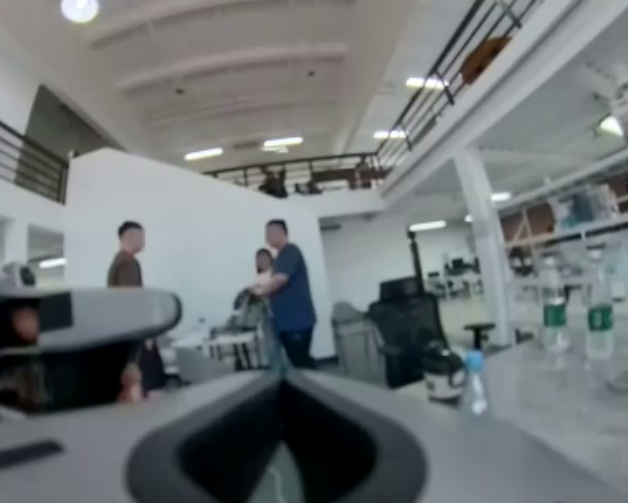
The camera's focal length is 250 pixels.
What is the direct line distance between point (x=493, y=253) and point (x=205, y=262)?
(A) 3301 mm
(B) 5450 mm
(A)

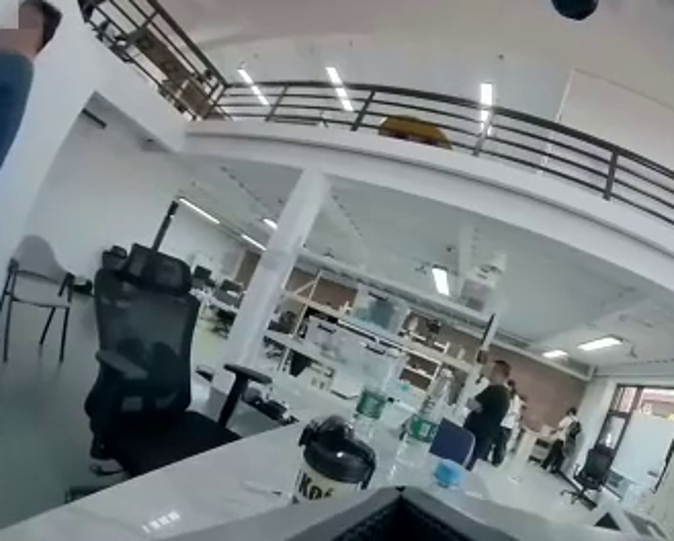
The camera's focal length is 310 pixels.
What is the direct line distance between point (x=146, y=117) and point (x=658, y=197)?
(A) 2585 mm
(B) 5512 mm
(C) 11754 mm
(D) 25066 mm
(B)

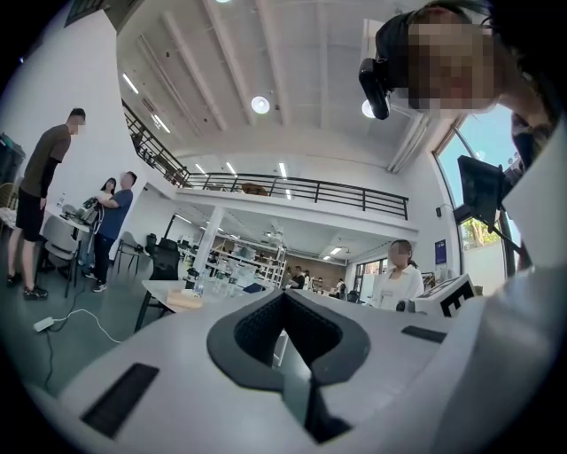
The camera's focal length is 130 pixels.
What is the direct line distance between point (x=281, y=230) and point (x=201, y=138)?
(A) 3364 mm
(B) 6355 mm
(B)

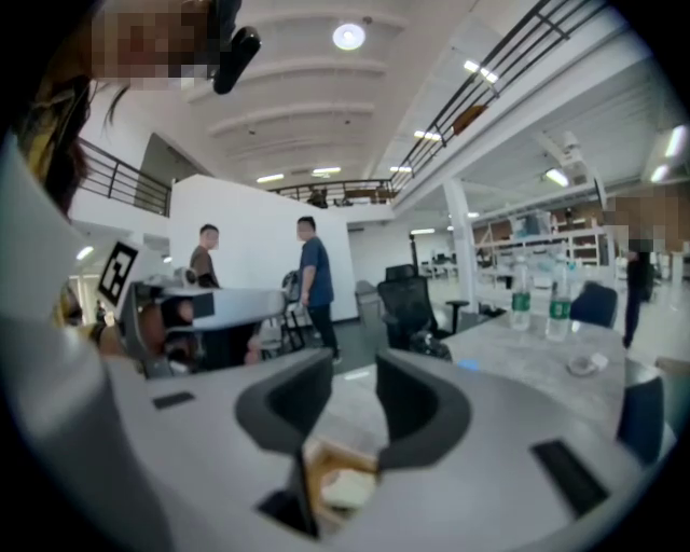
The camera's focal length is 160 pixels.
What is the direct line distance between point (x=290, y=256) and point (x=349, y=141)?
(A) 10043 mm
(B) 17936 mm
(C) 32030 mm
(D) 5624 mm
(D)

